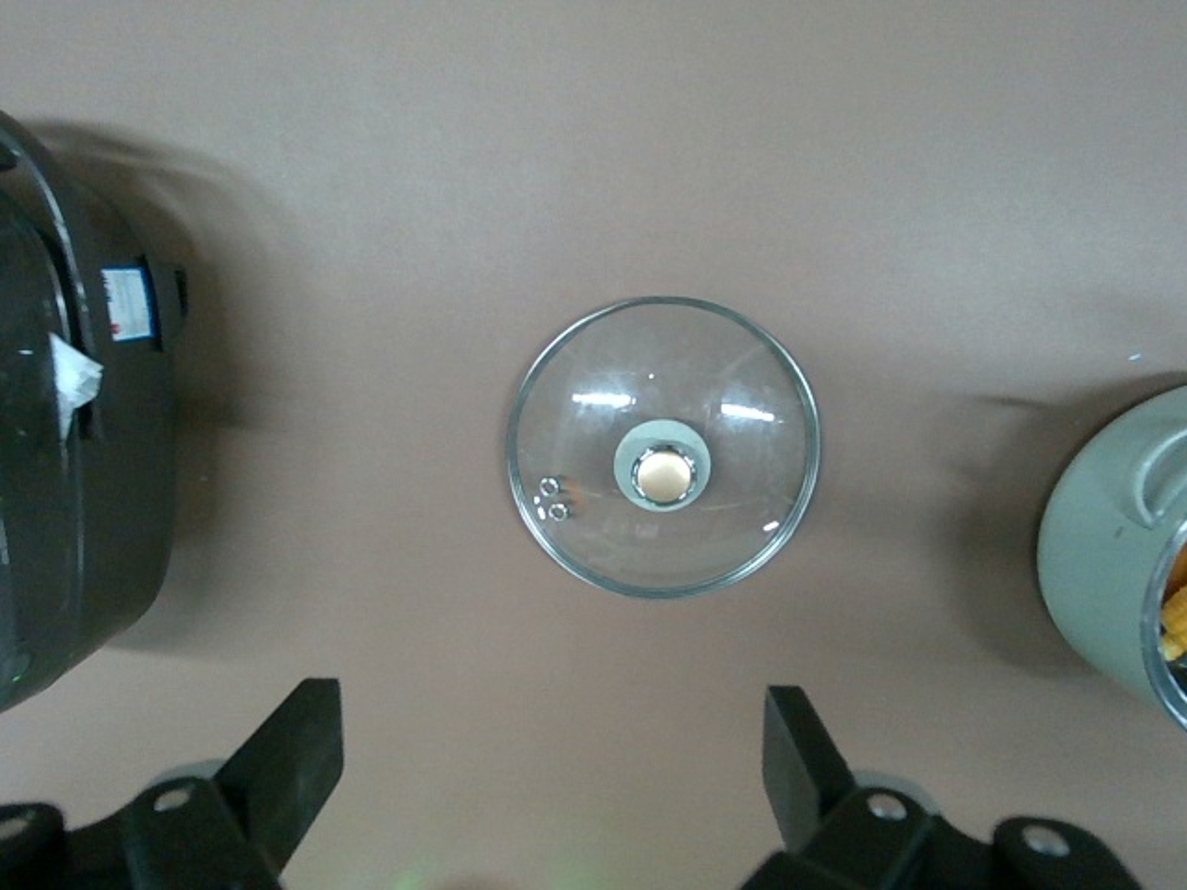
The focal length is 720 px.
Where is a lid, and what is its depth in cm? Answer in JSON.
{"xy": [664, 427], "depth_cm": 52.4}
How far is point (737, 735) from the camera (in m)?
0.624
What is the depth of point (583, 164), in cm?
51.2
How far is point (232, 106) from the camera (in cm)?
50.9
